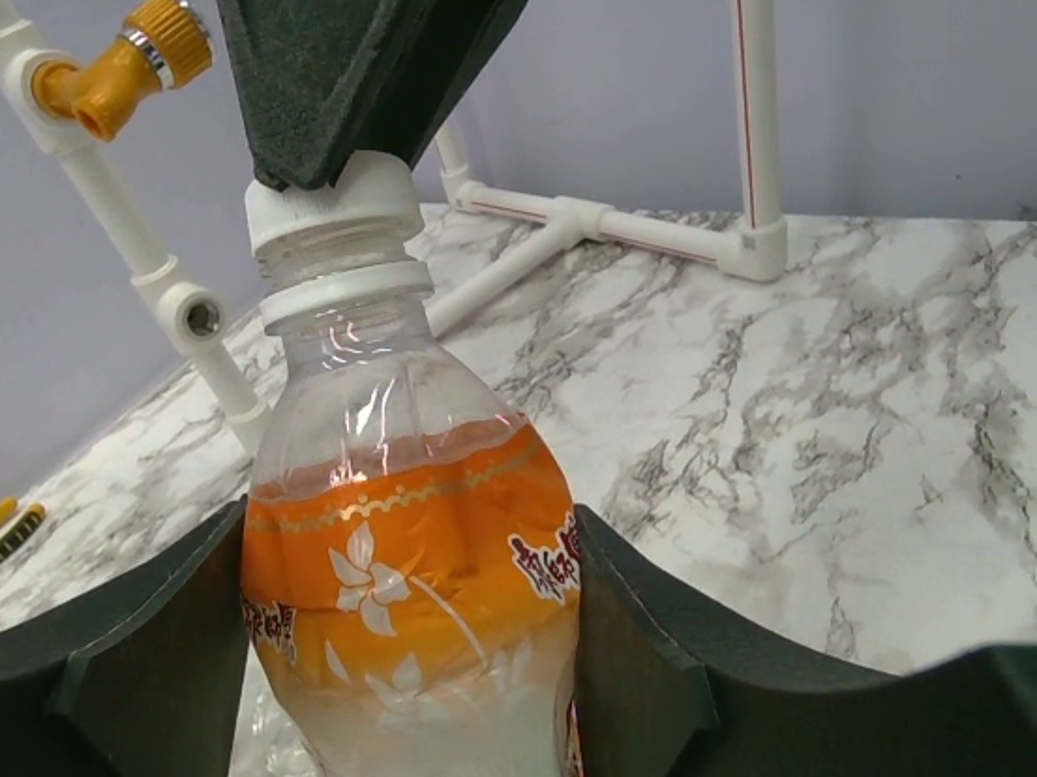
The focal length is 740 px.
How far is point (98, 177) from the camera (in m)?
0.41
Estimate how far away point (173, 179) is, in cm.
73.7
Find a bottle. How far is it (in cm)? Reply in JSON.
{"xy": [409, 552], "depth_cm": 10.5}
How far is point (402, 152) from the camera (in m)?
0.14
